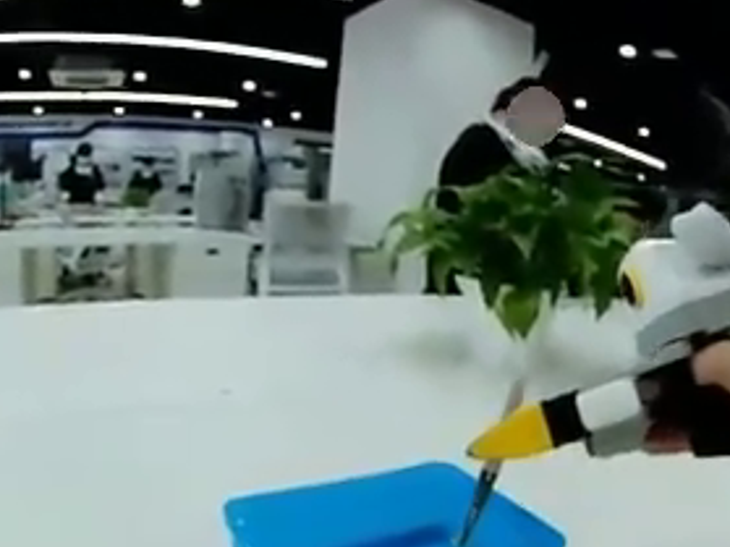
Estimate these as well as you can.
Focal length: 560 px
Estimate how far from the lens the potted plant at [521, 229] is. around 74 centimetres
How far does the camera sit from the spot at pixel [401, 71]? around 330 centimetres
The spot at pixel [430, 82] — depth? around 323 centimetres
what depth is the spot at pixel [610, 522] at around 39 centimetres
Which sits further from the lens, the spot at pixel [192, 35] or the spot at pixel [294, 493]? the spot at pixel [192, 35]
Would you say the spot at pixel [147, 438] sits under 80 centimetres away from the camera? yep
